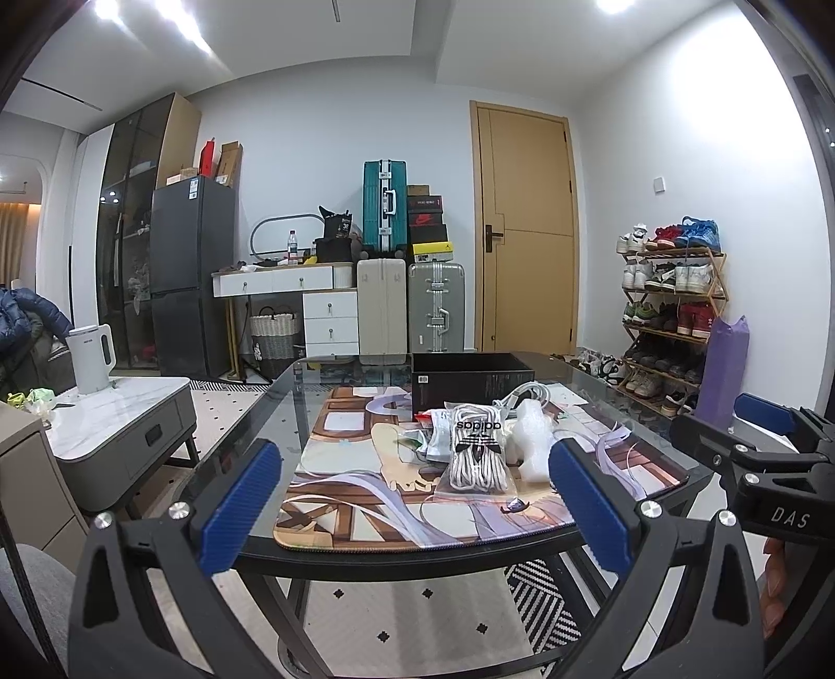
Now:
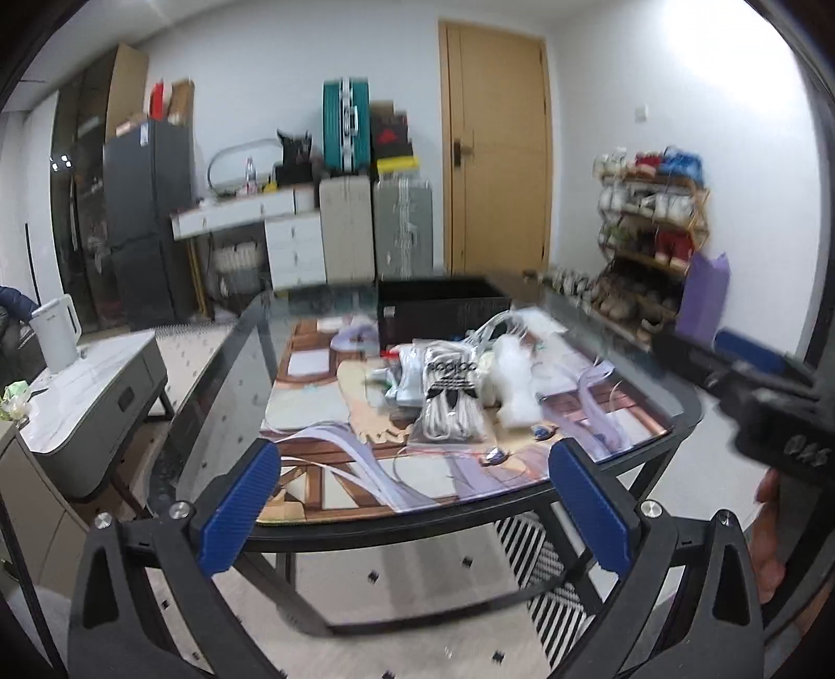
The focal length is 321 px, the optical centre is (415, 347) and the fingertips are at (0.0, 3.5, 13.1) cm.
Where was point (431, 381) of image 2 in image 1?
[459, 437]
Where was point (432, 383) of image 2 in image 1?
[460, 439]
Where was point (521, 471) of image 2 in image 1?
[539, 518]
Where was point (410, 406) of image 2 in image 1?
[439, 461]
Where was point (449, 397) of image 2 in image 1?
[475, 452]
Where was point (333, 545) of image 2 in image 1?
[357, 573]
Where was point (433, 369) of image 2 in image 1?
[461, 427]
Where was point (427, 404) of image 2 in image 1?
[454, 457]
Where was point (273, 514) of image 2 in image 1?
[301, 541]
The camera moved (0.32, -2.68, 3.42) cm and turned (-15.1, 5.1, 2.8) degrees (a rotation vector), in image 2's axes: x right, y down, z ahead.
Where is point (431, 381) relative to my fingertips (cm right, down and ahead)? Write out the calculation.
Same point in image 1: (459, 437)
Lens distortion: too large to triangulate
Estimated depth ~ 29.1 cm
Right of the camera = (x - centre x) * depth / focal length = (431 - 415) * 29.1 / 321 = 1.5 cm
Down from the camera = (y - centre y) * depth / focal length = (381 - 347) * 29.1 / 321 = 3.1 cm
From the fingertips = (right, down, depth) - fingertips = (1.5, 3.1, 29.1) - (0.0, 3.5, 13.1) = (1.5, -0.4, 16.0) cm
Would closing now pinch that exact spot? no
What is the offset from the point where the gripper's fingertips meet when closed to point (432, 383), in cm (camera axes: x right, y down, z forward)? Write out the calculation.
Same point in image 1: (460, 439)
Lens distortion: too large to triangulate
Estimated depth ~ 28.9 cm
Right of the camera = (x - centre x) * depth / focal length = (432 - 415) * 28.9 / 321 = 1.5 cm
Down from the camera = (y - centre y) * depth / focal length = (383 - 347) * 28.9 / 321 = 3.2 cm
From the fingertips = (right, down, depth) - fingertips = (1.5, 3.2, 28.9) - (0.0, 3.5, 13.1) = (1.5, -0.3, 15.8) cm
Would closing now pinch that exact spot? no
